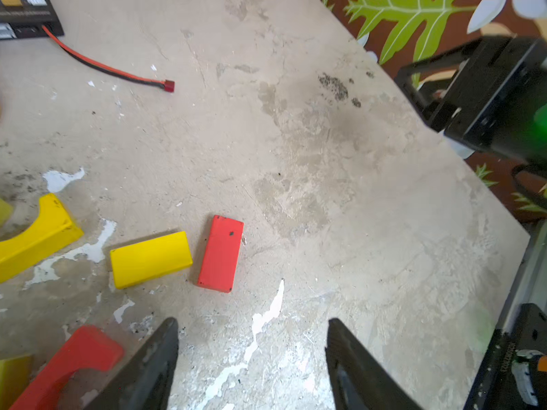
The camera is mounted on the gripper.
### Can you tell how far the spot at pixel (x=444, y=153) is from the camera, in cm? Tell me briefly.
Relative to the camera, the spot at pixel (x=444, y=153) sits at a depth of 43.0 cm.

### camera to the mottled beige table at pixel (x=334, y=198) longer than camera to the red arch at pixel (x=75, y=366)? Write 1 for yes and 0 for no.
1

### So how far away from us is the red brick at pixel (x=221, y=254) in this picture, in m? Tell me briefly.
The distance between the lens and the red brick at pixel (x=221, y=254) is 0.200 m.

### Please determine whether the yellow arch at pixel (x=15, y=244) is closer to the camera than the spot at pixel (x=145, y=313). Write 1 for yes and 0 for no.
1

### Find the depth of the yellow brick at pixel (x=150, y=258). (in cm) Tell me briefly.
The camera sees the yellow brick at pixel (x=150, y=258) at a depth of 17.7 cm.

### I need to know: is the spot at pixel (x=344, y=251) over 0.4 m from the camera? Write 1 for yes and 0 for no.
0

